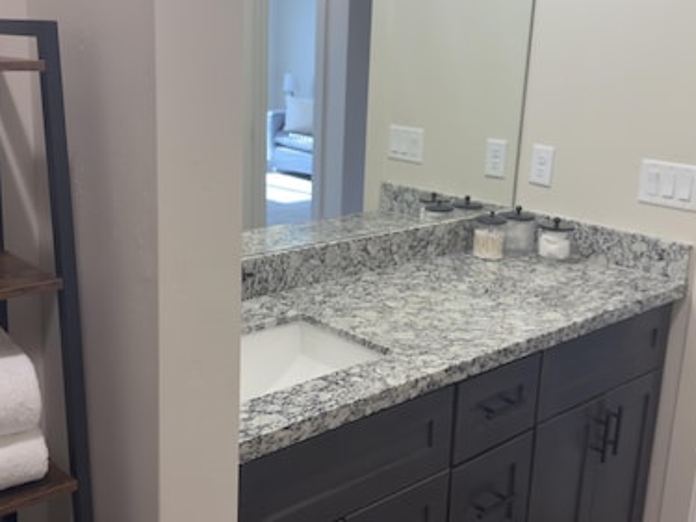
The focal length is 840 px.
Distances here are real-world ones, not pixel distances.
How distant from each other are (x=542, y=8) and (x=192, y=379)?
5.72 feet

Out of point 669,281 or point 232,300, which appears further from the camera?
point 669,281

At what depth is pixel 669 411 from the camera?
2.38 meters

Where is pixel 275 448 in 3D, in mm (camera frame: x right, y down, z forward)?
(-115, 294, 1330)

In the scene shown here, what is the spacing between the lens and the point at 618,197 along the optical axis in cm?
237

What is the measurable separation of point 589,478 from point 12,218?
1.55 metres

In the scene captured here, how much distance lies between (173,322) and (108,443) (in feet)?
0.92

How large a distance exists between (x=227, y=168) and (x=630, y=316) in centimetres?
135

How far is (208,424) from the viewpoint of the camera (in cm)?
117

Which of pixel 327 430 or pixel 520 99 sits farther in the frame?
pixel 520 99

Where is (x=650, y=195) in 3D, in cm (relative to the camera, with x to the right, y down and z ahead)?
(81, -18, 230)

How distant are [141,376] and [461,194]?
1609 millimetres

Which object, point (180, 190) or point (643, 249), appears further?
point (643, 249)

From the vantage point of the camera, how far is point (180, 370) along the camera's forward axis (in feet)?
3.65

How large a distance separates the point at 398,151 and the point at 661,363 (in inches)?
36.3

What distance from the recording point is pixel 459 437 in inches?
67.3

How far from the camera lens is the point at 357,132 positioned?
229cm

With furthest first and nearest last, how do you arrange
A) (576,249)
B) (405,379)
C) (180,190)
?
(576,249)
(405,379)
(180,190)

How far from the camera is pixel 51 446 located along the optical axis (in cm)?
139

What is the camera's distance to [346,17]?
214 cm

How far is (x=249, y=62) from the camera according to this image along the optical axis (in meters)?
1.88

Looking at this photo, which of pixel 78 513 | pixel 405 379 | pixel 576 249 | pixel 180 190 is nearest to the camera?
pixel 180 190

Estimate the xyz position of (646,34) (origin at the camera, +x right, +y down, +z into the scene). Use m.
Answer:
(0.79, -0.60, 2.23)
